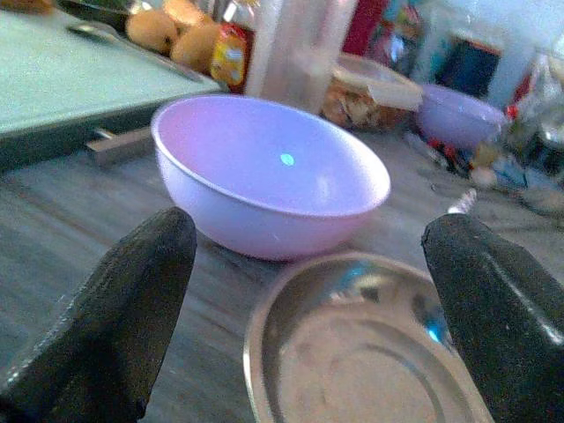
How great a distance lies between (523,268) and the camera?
6.7 cm

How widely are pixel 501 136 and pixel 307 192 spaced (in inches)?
13.20

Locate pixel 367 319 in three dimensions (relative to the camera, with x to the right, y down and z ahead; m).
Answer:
(0.043, 0.057, 0.182)

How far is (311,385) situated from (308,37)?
0.984 ft

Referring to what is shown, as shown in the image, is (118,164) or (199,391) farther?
(118,164)

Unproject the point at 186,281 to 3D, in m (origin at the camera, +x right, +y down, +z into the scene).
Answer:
(-0.025, 0.019, 0.092)

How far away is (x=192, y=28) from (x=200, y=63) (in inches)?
1.85

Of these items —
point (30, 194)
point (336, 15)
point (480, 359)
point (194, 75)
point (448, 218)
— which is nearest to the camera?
point (480, 359)

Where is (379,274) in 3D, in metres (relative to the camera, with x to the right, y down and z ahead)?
(0.052, 0.036, 0.191)

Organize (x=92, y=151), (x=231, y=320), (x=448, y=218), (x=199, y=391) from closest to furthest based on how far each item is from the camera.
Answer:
(x=448, y=218), (x=199, y=391), (x=231, y=320), (x=92, y=151)

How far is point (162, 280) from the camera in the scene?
0.246ft

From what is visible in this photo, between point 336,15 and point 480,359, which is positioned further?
point 336,15

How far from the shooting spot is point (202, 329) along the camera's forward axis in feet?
0.514

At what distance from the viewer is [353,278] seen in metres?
0.192

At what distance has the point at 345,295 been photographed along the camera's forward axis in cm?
19.0

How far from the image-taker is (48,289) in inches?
6.11

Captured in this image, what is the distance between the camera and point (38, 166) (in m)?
0.226

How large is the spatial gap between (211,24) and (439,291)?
1.560 ft

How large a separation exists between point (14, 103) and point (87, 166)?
0.226ft

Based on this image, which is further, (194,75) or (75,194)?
(194,75)

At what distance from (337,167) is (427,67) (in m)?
0.408

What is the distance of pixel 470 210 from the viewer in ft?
1.152

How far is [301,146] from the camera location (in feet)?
0.884
